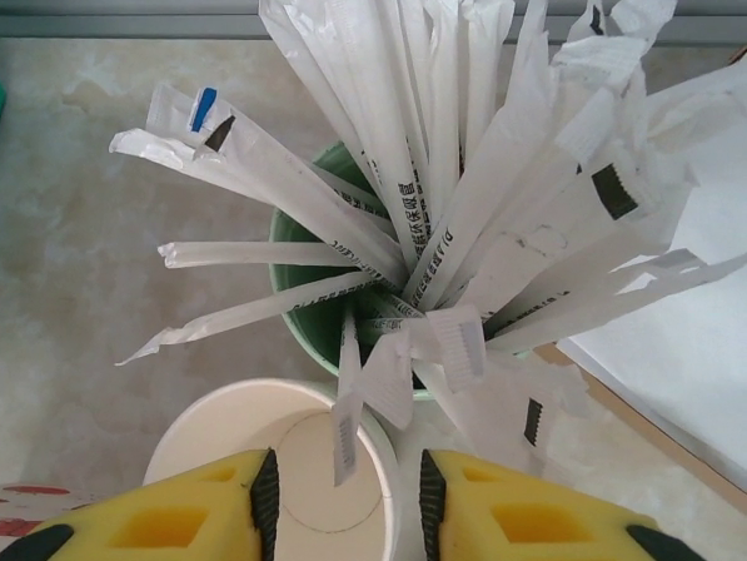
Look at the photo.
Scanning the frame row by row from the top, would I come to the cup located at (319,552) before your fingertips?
no
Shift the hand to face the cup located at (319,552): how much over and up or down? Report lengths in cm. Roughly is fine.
left by 1 cm / down by 15 cm
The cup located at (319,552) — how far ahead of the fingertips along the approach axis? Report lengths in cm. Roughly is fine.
10 cm
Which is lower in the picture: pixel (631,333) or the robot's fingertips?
the robot's fingertips
